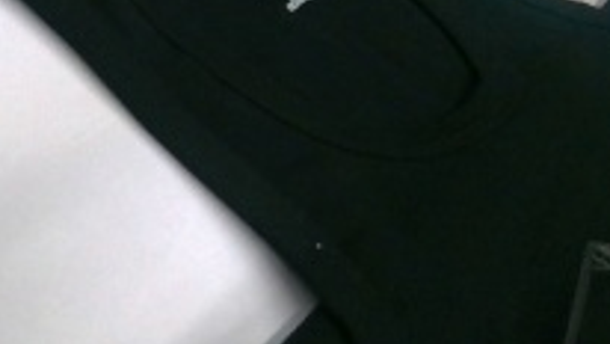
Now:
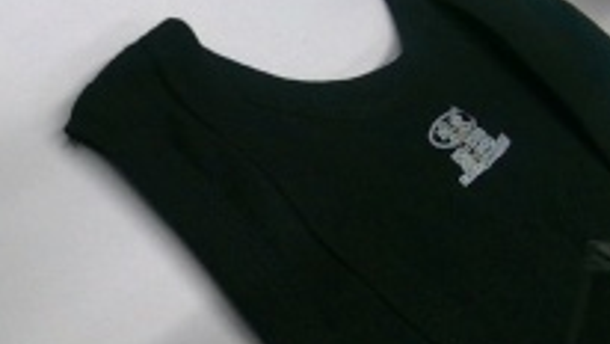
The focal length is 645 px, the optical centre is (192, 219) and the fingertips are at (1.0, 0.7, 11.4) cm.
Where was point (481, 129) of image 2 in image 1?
out of view
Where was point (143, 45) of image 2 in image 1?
out of view
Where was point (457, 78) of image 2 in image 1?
out of view
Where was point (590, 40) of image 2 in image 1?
out of view
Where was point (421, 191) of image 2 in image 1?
[253, 11]
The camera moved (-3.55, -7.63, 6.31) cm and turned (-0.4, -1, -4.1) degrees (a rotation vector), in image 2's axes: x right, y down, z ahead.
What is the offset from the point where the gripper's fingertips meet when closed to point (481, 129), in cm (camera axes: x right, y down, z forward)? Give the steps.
Match in image 1: out of view, so can't triangulate
Estimated depth ≈ 22.1 cm
Right of the camera = (x - centre x) * depth / focal length = (481 - 192) * 22.1 / 645 = 9.9 cm
Down from the camera = (y - centre y) * depth / focal length = (129 - 219) * 22.1 / 645 = -3.1 cm
From the fingertips = (right, down, depth) - fingertips = (9.9, -3.1, 22.1) - (1.0, 0.7, 11.4) = (8.9, -3.8, 10.7) cm
Between the fingers? no
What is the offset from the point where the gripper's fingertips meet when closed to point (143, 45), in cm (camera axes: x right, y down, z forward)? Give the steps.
Match in image 1: out of view, so can't triangulate
Estimated depth ≈ 19.7 cm
Right of the camera = (x - centre x) * depth / focal length = (143 - 192) * 19.7 / 645 = -1.5 cm
Down from the camera = (y - centre y) * depth / focal length = (45 - 219) * 19.7 / 645 = -5.3 cm
From the fingertips = (right, down, depth) - fingertips = (-1.5, -5.3, 19.7) - (1.0, 0.7, 11.4) = (-2.5, -6.0, 8.3) cm
Between the fingers? no
